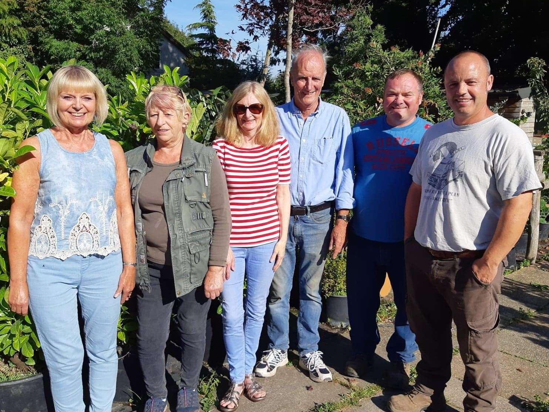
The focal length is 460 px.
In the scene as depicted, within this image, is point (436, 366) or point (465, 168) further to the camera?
point (436, 366)

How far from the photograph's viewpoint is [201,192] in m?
2.45

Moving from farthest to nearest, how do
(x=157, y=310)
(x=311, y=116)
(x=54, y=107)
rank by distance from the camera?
1. (x=311, y=116)
2. (x=157, y=310)
3. (x=54, y=107)

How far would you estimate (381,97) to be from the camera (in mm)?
5564

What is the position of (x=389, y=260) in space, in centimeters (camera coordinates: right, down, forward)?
(74, 35, 298)

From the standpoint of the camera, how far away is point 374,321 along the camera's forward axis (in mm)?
3194

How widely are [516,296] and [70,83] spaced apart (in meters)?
4.59

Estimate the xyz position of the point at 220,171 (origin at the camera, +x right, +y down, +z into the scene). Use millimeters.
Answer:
(-298, -188, 2526)

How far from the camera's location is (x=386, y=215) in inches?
115

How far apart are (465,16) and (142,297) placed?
17.6 metres

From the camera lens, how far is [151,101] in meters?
2.41

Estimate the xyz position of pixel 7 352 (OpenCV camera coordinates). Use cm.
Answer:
(-147, 81, 255)

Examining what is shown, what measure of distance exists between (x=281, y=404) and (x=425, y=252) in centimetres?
132

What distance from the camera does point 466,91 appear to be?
2312 mm

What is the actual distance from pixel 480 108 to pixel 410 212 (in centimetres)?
69

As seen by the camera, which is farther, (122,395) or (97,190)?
(122,395)

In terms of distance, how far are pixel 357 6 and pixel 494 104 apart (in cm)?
365

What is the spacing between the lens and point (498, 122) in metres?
2.28

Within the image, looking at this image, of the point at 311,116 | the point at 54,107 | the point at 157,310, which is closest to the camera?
the point at 54,107

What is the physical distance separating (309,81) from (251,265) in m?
1.20

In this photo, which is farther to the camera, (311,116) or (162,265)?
(311,116)

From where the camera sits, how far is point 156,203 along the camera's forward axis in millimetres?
2393

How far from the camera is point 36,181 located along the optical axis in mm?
2081
